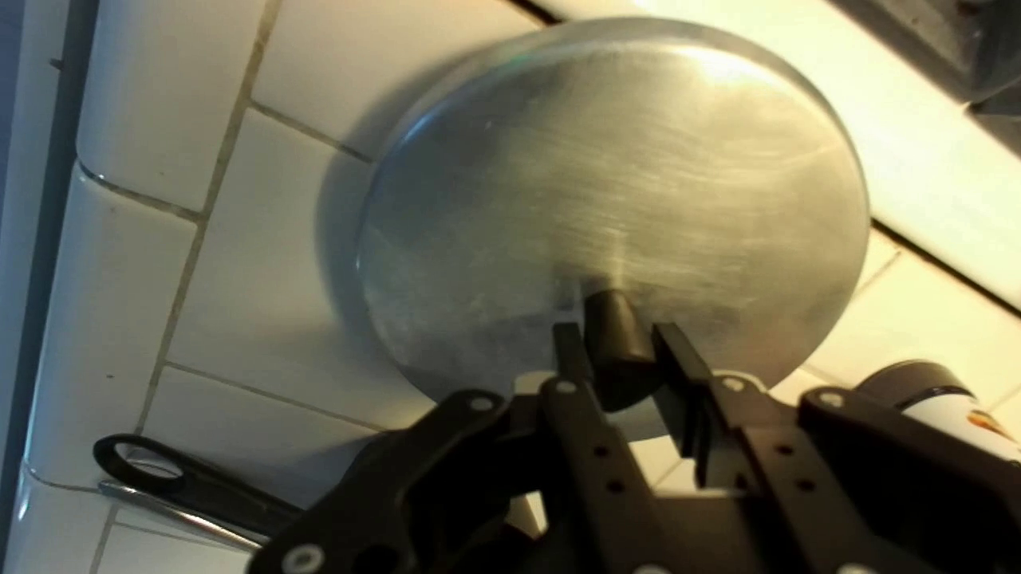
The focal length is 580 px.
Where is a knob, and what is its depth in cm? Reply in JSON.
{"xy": [616, 326], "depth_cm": 15.9}
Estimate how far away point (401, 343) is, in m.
0.191
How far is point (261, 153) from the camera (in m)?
0.179
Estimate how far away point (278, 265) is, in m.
0.202
